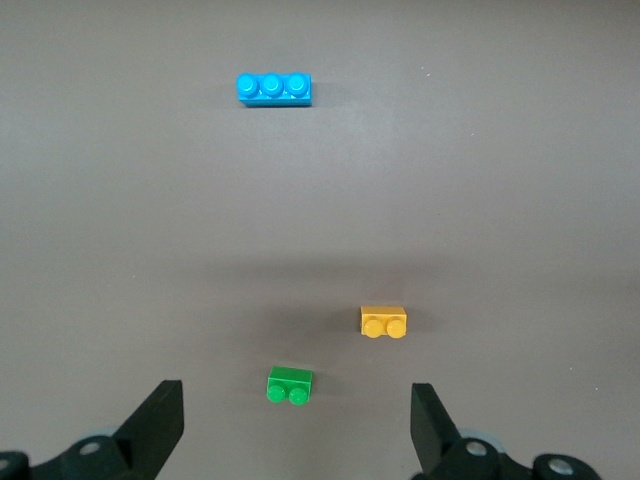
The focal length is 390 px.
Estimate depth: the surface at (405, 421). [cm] Around 61.1 cm.
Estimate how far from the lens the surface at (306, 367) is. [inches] Around 23.6 in.
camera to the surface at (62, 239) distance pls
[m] Around 0.577 m.
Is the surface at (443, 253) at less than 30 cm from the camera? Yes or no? No.
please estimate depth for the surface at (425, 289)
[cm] Around 57.3 cm.
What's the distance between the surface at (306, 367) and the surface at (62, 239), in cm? Around 41.7 cm.
